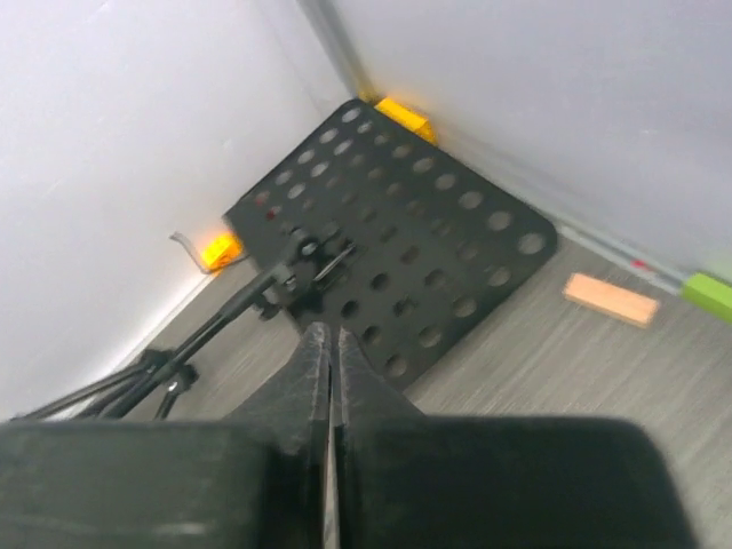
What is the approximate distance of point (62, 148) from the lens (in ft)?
1.742

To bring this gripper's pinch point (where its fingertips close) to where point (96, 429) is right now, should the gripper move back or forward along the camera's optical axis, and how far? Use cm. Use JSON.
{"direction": "back", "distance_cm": 11.5}

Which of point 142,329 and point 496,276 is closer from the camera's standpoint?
point 496,276

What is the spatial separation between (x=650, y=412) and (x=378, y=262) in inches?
11.21

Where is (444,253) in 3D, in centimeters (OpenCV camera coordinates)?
(7.9, -2.1, 50.9)

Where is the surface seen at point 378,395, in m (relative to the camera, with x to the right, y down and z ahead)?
(0.002, 0.023, 0.093)

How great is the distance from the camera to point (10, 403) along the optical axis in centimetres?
64.4

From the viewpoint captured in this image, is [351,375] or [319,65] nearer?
[351,375]

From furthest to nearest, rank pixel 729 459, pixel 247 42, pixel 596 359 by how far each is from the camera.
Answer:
pixel 247 42 > pixel 596 359 > pixel 729 459

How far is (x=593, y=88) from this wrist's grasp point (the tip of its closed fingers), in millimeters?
347

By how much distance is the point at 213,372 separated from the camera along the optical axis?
0.618 meters

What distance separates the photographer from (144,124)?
0.572m

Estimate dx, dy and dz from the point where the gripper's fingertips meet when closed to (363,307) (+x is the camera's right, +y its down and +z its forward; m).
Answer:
(0.007, 0.014, 0.373)

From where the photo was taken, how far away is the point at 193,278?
726 mm

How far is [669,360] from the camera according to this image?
425 mm

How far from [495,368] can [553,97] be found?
0.249m

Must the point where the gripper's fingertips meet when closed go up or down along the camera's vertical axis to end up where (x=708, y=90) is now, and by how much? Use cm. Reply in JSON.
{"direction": "up", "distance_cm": 13.5}

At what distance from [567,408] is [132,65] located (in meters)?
0.565

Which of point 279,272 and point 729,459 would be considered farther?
point 279,272

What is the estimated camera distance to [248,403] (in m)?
0.089

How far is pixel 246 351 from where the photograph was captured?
2.007 feet

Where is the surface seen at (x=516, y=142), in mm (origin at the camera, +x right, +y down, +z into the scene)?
(158, -139, 531)

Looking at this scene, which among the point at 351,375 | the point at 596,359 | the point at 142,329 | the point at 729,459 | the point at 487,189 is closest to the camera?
the point at 351,375

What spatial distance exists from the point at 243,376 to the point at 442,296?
0.885 feet

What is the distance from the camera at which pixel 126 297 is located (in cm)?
67.4

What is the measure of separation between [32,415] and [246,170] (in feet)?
1.301

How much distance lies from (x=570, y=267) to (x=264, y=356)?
0.356 metres
